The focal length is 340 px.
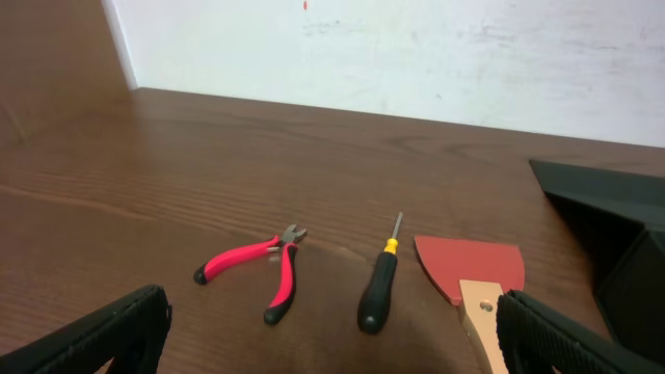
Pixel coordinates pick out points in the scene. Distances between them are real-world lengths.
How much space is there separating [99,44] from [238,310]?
57.7cm

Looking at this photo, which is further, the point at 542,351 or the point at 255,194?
the point at 255,194

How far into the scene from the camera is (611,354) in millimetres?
60

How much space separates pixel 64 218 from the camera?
0.356m

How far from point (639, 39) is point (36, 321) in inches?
29.16

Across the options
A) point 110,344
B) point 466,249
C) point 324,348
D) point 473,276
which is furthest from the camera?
point 466,249

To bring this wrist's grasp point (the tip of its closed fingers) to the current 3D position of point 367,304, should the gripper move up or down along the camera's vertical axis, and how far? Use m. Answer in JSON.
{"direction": "down", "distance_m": 0.057}

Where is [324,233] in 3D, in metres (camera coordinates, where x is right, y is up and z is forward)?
(-0.011, -0.047, 0.348)

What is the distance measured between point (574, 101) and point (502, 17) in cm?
17.6

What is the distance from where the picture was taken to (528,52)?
493 mm

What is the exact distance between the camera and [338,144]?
506 millimetres

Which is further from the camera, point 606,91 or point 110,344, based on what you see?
point 606,91

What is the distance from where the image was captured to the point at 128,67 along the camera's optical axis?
0.653 m

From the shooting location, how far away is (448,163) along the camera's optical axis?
46.8cm

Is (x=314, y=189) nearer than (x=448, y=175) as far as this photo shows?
Yes

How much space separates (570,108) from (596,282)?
1.089 ft

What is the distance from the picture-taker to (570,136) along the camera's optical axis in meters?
0.546

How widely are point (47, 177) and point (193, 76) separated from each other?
1.027 feet

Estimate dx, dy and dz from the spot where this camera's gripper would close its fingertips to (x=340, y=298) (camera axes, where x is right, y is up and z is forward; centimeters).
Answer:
(0.5, -5.9, 18.8)

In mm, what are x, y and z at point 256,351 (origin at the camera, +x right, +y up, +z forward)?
(-57, -118, 243)

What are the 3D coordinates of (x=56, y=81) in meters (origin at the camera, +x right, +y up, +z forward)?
(-0.436, 0.167, 0.522)

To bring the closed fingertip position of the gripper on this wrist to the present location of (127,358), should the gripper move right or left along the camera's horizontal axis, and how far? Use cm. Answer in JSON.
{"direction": "left", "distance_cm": 5.0}

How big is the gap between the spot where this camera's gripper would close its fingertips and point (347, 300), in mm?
196

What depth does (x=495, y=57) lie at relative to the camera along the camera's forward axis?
19.92 inches

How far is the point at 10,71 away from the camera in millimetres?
461

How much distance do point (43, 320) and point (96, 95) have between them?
1.555 ft

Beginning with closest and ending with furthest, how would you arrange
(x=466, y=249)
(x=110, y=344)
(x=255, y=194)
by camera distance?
(x=110, y=344), (x=466, y=249), (x=255, y=194)
